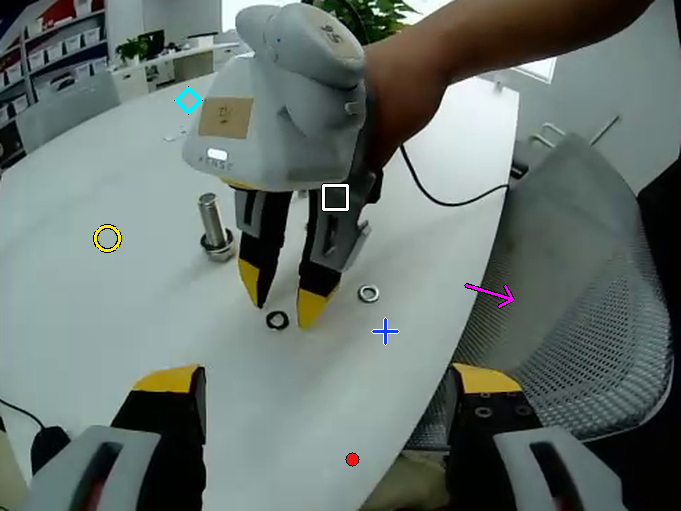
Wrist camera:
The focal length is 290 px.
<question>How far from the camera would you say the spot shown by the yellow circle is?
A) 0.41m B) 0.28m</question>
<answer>B) 0.28m</answer>
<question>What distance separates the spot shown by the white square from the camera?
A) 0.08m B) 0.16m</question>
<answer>B) 0.16m</answer>
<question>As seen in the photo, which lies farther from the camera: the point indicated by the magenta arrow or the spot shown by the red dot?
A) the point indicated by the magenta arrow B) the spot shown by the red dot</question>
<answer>A) the point indicated by the magenta arrow</answer>
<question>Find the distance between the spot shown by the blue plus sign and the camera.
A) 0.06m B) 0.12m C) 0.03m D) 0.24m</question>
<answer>D) 0.24m</answer>
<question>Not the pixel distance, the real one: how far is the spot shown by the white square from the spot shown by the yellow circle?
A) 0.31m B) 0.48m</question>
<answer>A) 0.31m</answer>
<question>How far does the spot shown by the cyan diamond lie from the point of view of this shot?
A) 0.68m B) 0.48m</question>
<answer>A) 0.68m</answer>
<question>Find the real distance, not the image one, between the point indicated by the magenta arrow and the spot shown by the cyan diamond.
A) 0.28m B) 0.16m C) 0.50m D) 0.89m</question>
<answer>D) 0.89m</answer>
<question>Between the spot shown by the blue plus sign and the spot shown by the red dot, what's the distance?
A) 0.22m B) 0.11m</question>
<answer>B) 0.11m</answer>
